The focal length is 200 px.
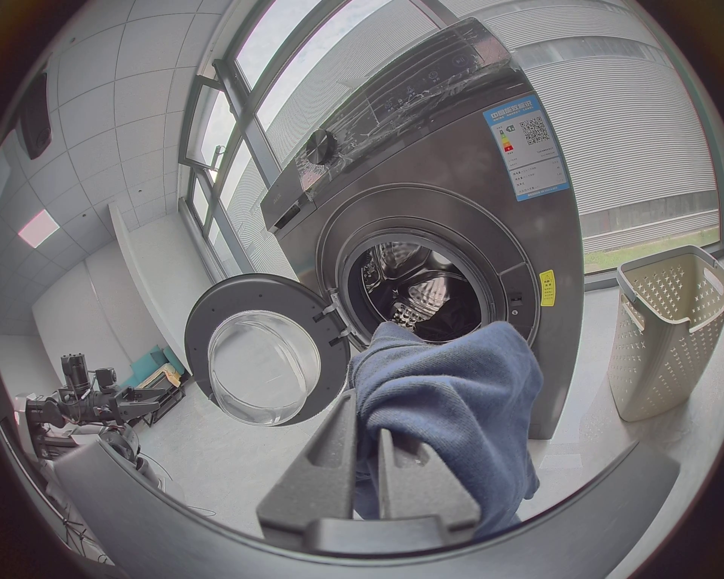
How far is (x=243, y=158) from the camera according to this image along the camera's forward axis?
156.1 cm

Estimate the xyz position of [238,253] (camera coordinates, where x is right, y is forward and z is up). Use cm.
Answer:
(-173.3, 243.6, 50.5)

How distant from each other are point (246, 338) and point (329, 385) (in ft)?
0.828

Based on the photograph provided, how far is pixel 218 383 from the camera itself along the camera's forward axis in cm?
40.7

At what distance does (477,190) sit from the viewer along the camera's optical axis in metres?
0.201

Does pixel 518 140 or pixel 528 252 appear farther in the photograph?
pixel 528 252

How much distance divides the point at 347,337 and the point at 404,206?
367 mm

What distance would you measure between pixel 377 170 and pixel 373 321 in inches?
14.14

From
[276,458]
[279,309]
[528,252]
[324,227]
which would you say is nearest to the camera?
[528,252]

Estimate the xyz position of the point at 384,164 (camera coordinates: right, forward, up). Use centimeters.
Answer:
(3.0, 24.5, 17.5)

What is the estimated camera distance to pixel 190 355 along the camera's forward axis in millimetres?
399

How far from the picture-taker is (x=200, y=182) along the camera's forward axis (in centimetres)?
210.1

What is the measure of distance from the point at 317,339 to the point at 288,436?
2.182 ft

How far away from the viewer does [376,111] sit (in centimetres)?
20.4

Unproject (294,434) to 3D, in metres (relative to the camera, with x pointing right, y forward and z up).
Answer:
(-0.313, 0.749, -0.669)

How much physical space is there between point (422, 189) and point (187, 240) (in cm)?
438.9

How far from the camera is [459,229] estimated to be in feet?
0.810

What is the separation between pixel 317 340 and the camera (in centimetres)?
47.5

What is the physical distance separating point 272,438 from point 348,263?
96.2 cm

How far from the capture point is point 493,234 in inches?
8.64

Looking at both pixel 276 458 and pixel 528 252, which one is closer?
pixel 528 252

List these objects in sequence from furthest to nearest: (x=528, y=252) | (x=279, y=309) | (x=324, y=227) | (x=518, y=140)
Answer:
(x=279, y=309) > (x=324, y=227) > (x=528, y=252) > (x=518, y=140)

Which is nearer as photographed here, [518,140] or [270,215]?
[518,140]
